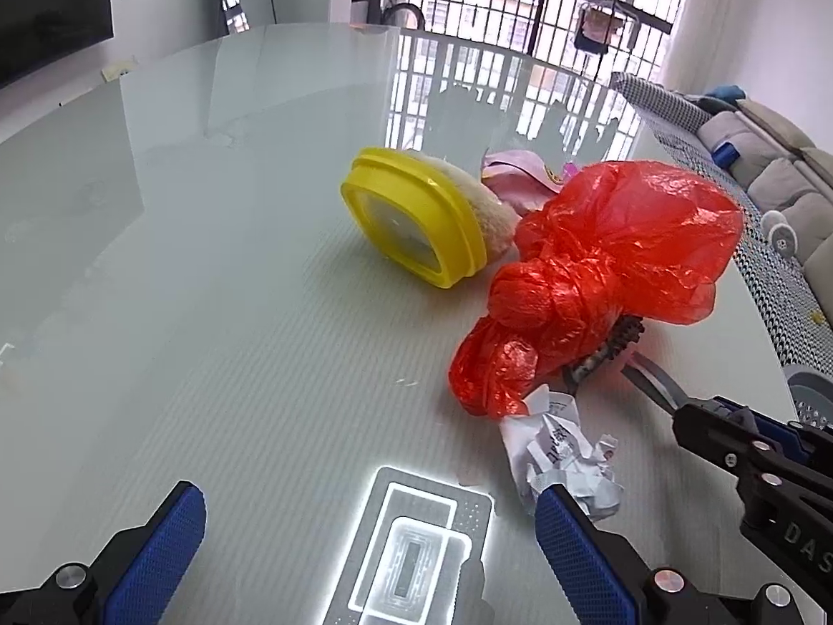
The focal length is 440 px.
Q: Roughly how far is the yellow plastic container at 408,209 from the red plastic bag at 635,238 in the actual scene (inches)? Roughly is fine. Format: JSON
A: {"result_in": 3}
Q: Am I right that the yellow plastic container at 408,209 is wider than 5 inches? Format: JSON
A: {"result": false}
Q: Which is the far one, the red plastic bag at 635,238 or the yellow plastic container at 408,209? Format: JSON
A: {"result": "yellow plastic container"}
